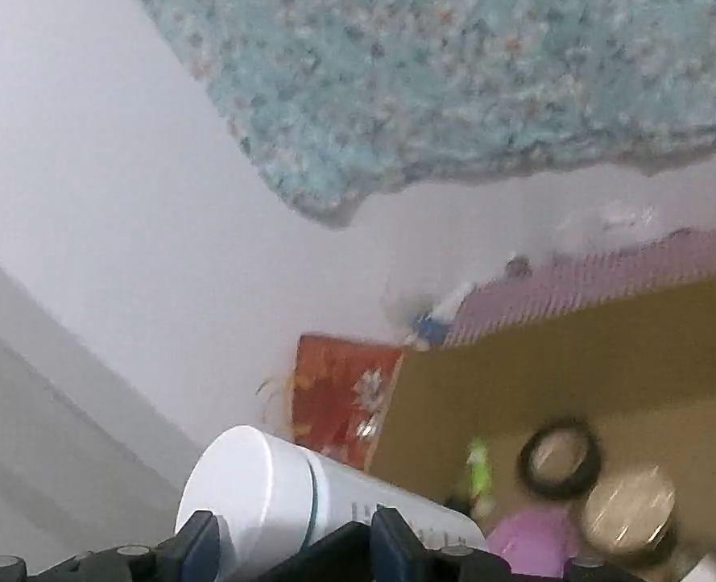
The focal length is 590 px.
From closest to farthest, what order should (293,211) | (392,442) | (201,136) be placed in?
(392,442), (201,136), (293,211)

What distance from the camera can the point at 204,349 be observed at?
959mm

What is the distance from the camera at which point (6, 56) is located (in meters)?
0.781

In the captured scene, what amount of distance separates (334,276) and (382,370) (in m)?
0.288

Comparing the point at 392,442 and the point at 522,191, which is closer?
the point at 392,442

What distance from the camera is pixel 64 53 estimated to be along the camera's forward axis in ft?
2.838

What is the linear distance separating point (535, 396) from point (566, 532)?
0.357 feet

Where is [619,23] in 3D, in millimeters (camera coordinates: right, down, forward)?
(387, -400, 762)

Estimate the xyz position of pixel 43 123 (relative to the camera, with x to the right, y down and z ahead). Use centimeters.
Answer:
(-47.6, -27.6, 81.8)

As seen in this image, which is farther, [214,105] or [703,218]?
[214,105]

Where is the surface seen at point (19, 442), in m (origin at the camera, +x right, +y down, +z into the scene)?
(-0.637, 0.271, 0.980)

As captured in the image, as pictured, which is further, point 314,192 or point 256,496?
point 314,192

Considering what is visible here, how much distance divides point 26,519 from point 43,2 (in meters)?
0.956

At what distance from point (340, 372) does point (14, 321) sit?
55.3cm

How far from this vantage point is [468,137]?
3.321 ft

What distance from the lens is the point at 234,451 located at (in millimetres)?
152

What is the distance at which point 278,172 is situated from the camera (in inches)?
45.58

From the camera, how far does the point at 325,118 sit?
109.3cm

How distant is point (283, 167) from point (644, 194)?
67.6 cm

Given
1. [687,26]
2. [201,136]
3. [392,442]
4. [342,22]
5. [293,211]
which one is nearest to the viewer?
[392,442]

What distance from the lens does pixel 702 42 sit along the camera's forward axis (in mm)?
721

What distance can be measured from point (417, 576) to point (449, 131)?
0.992 m

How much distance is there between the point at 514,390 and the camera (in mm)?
433
